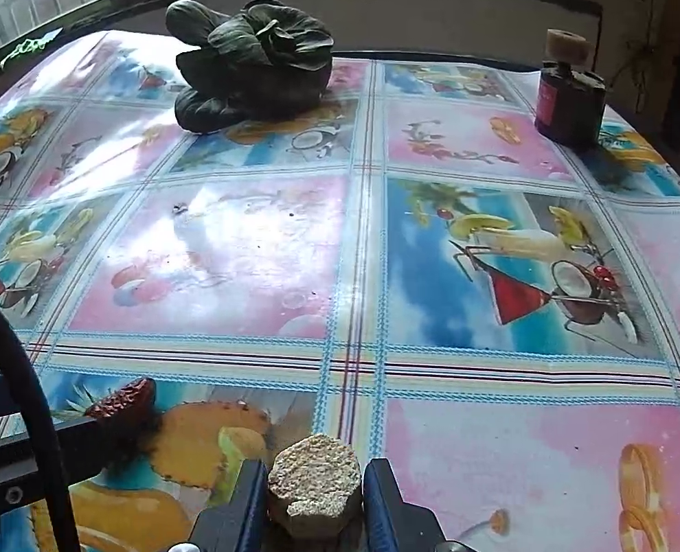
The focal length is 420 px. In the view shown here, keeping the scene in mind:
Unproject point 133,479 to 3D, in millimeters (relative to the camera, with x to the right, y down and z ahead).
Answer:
(-72, 68, 121)

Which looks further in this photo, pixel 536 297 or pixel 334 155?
pixel 334 155

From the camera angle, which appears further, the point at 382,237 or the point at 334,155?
the point at 334,155

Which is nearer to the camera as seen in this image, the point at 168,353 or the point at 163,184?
the point at 168,353

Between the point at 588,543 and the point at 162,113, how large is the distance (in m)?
0.444

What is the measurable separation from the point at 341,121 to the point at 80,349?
0.816 ft

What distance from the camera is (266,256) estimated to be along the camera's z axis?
200mm

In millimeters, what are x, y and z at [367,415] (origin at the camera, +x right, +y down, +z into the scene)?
(10, 47, 137)

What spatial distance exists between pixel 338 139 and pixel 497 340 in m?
0.194

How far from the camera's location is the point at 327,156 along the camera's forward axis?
274 mm

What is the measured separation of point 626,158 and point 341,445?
0.333 meters

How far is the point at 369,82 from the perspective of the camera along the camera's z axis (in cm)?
40.2

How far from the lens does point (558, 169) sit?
26.7 cm

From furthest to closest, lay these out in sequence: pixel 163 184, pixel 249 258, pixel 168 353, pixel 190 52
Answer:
pixel 190 52, pixel 163 184, pixel 249 258, pixel 168 353

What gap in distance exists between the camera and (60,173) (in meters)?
0.313

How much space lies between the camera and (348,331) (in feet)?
0.539

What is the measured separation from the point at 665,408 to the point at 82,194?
1.238ft

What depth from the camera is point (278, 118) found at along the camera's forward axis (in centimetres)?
33.8

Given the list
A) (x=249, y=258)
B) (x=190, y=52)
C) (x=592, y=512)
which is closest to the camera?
(x=592, y=512)

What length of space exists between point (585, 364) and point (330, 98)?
0.310 metres

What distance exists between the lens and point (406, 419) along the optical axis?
0.135 m

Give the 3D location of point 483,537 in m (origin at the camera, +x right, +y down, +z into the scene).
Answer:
(0.045, 0.076, 0.104)

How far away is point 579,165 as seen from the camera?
0.273m
